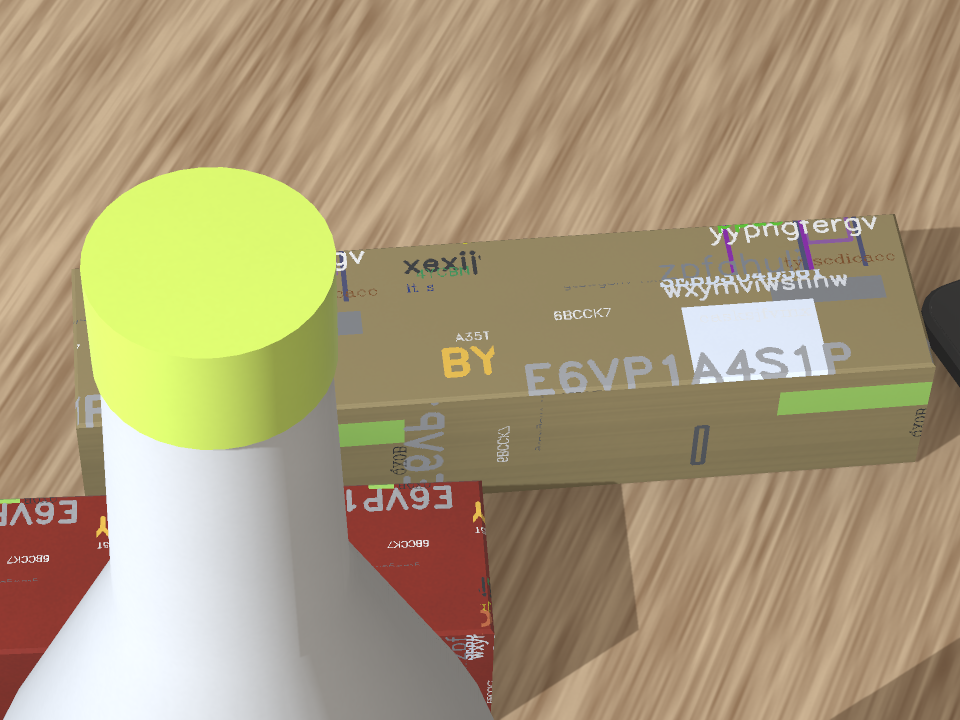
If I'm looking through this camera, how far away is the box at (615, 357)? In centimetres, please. 68.5 cm.
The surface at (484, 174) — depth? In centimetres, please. 77.2 cm.
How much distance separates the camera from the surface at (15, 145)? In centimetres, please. 77.5 cm.
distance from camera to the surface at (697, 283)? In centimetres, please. 70.0 cm.
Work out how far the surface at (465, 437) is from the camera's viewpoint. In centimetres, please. 68.7 cm.
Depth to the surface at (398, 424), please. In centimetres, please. 68.1 cm.
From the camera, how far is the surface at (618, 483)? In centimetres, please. 70.7 cm.
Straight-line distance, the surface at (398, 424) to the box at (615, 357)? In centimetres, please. 5.2 cm.
